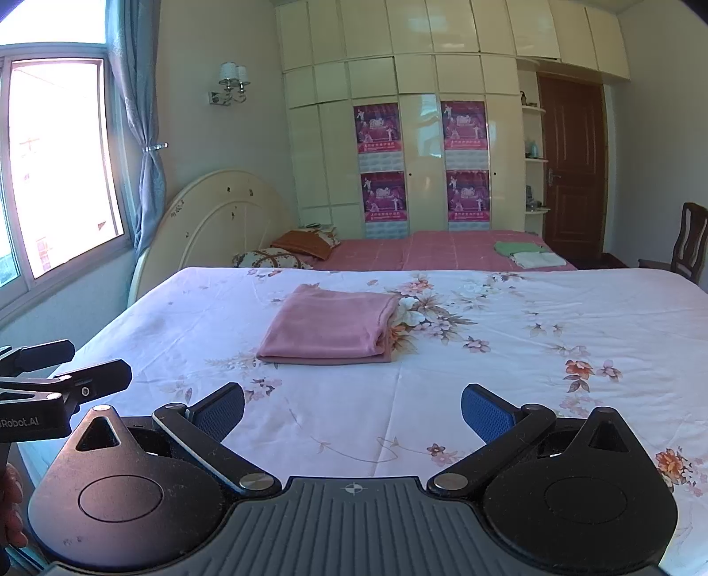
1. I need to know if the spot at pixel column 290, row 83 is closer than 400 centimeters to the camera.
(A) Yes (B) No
(A)
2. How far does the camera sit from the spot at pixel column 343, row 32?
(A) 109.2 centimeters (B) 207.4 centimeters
(B)
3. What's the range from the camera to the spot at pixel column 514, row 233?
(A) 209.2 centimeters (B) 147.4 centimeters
(A)
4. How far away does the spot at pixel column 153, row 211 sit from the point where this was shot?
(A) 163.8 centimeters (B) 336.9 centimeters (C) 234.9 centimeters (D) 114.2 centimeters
(D)
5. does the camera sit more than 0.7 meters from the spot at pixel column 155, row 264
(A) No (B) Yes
(B)
